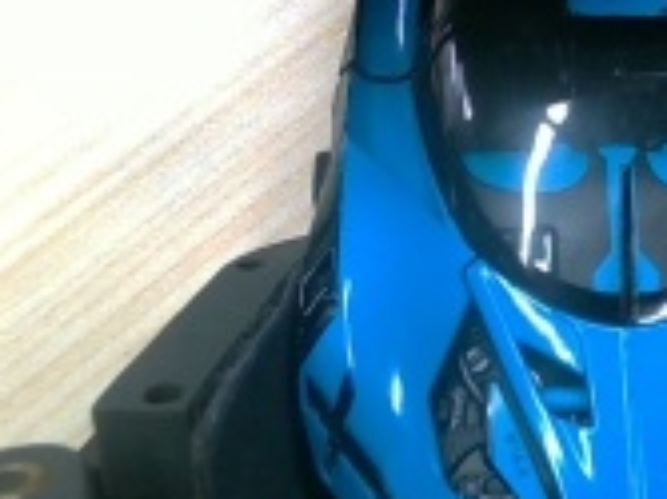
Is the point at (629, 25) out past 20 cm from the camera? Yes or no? No
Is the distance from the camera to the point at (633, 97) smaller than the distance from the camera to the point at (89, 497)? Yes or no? No
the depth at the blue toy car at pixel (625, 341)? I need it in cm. 7.4
